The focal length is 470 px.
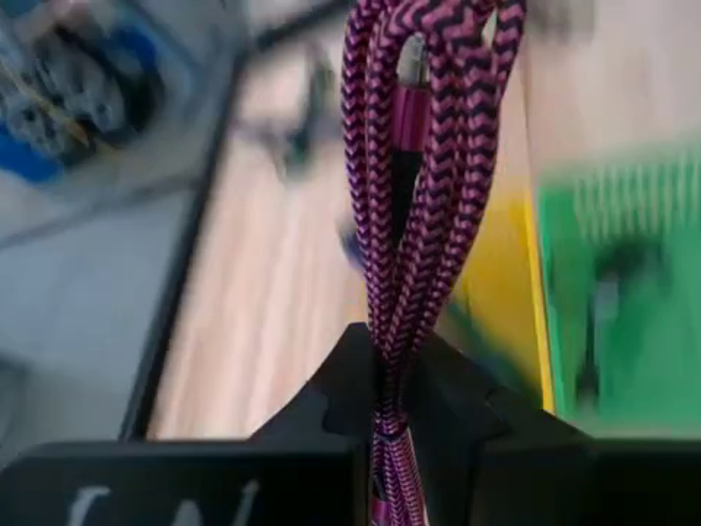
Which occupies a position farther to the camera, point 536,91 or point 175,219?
point 175,219

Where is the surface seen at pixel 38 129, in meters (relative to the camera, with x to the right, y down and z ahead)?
(-1.971, -0.844, 2.959)

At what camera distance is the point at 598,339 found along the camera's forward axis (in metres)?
0.25

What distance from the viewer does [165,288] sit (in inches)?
21.23

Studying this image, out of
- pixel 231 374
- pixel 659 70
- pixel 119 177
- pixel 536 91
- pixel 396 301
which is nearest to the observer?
pixel 396 301

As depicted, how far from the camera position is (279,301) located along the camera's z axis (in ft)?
1.50

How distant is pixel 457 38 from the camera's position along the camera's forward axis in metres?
0.07

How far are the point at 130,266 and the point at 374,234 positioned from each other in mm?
2494

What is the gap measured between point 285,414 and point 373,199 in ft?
0.12

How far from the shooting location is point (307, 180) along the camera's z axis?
1.696 feet

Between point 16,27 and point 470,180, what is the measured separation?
2.93 metres

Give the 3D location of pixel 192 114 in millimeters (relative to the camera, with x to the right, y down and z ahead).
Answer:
(-913, -853, 2717)

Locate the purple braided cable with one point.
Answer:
[421,190]

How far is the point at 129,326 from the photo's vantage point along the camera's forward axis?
83.09 inches

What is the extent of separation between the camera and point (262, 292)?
476 millimetres

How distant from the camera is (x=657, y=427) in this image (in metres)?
0.24

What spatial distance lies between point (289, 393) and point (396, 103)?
361mm

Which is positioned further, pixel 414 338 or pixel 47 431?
pixel 47 431
